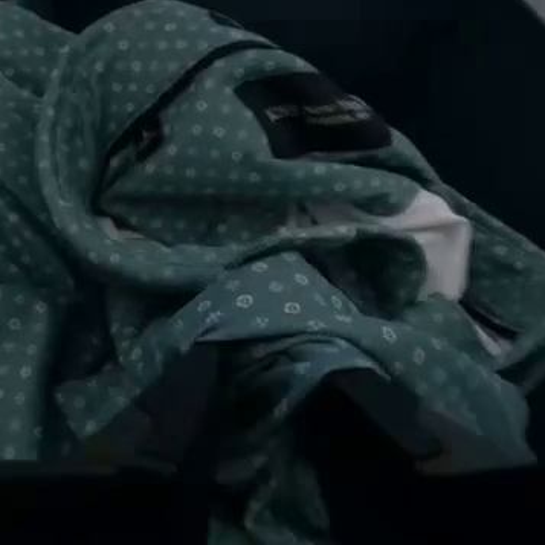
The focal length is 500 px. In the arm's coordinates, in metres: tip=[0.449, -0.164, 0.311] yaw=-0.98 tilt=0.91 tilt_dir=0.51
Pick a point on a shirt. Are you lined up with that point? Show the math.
Shirt: at (269, 339)
Where the gripper would land, going straight down: (257, 356)
Offset right in the picture: about 0.000 m
Offset up in the picture: about 0.000 m
Picture right, in the arm's axes = (cos(yaw), sin(yaw)) = (cos(-0.98), sin(-0.98)) = (0.557, -0.830)
Picture up, in the arm's axes = (-sin(yaw), cos(yaw)) = (0.830, 0.557)
Move = offset right * picture right + offset up * picture up = 0.000 * (0.557, -0.830) + 0.000 * (0.830, 0.557) = (0.000, 0.000) m
Goal = tip + move = (0.449, -0.164) + (0.000, 0.000) = (0.449, -0.164) m
Distance to move = sqrt(0.000^2 + 0.000^2) = 0.000 m
Lined up (within 0.02 m)? 0.000 < 0.02, so yes
